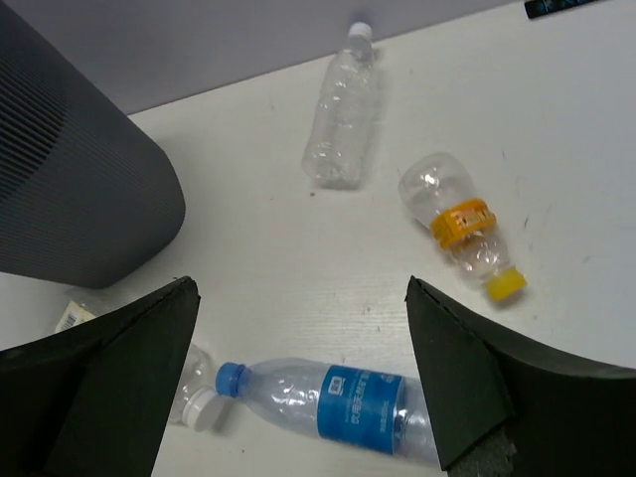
pixel <197, 56> depth (from camera) - 549 millimetres
camera depth of the blue-label bottle @ <350, 402> - 317 millimetres
more distant of pixel <471, 15> / pixel <26, 67> - Pixel <471, 15>
pixel <141, 107> range from camera - 644 millimetres
pixel <585, 245> observed depth - 351 millimetres
farther from camera (pixel <330, 218> vs pixel <488, 249>) - Pixel <330, 218>
estimated 3D distance, pixel <488, 249> to the blue-label bottle @ <350, 402> - 179 millimetres
